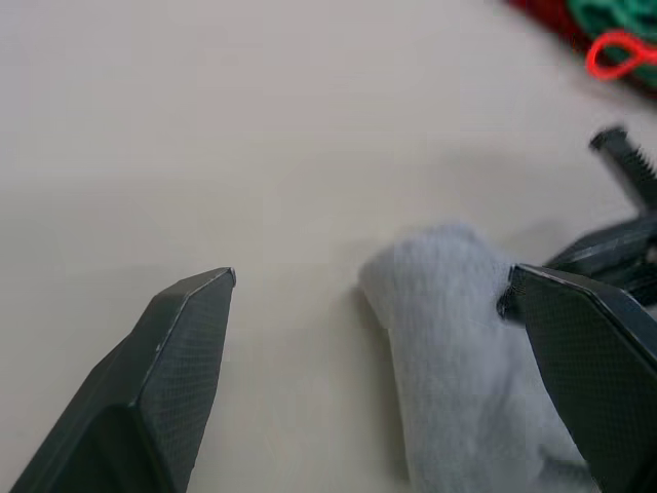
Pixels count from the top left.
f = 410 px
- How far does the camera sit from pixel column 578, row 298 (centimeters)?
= 7.4
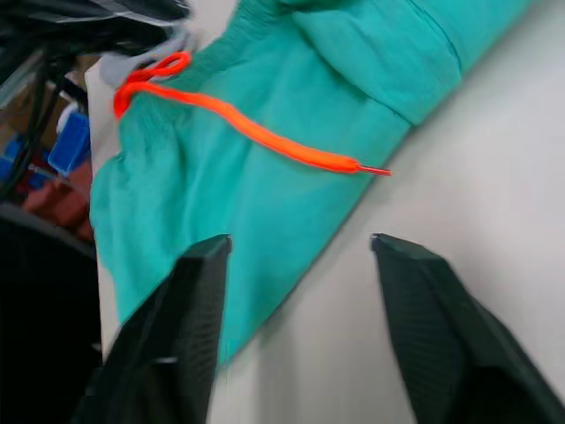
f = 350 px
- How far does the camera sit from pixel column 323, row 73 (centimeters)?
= 16.3
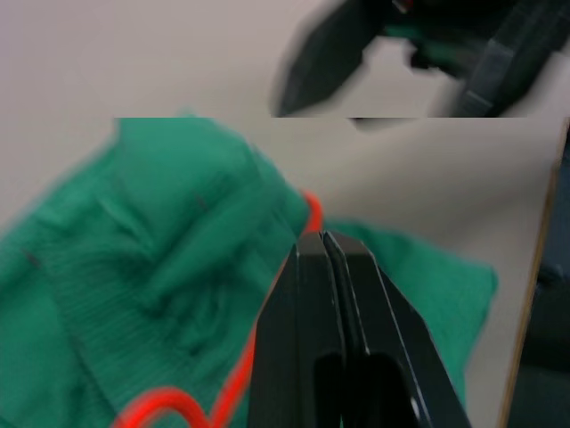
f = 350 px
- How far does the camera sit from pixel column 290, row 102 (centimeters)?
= 14.6
